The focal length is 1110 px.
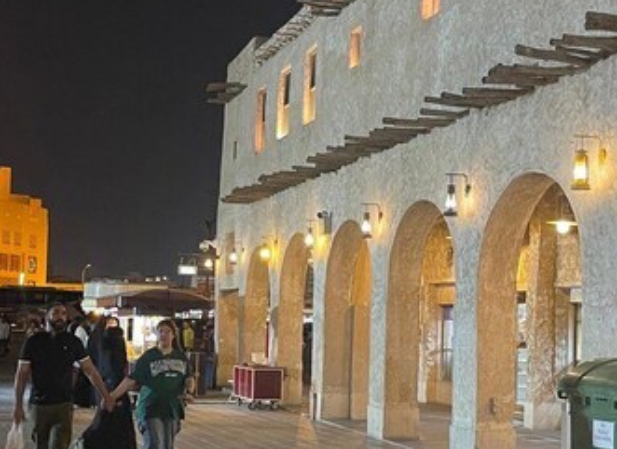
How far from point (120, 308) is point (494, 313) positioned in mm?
12942

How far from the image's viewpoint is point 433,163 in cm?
1455

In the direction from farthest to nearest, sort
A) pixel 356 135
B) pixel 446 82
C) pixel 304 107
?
pixel 304 107 → pixel 356 135 → pixel 446 82

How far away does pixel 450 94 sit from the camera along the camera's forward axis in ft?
42.5

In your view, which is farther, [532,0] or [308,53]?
[308,53]

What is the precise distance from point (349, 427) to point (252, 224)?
733cm

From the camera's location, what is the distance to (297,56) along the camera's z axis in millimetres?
21109

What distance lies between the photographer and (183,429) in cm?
1621

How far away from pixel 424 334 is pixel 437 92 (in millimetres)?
8054

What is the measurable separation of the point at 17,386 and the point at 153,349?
1247mm

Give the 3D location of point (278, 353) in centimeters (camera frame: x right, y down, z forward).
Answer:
(-58, 246, 2112)

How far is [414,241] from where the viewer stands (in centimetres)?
1567

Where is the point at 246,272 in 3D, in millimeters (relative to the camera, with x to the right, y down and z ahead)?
(-1312, 1032, 23506)

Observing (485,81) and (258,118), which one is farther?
(258,118)

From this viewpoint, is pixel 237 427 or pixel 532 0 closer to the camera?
pixel 532 0

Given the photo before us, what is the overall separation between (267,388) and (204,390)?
3.94 metres

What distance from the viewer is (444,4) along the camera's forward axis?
14.6 meters

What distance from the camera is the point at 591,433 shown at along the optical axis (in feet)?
29.3

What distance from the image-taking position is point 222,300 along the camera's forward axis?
25.8 meters

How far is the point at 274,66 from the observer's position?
2256cm

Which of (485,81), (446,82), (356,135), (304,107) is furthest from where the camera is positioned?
(304,107)

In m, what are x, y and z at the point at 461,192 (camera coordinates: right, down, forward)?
(1.84, -0.38, 13.54)

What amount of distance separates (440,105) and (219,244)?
485 inches
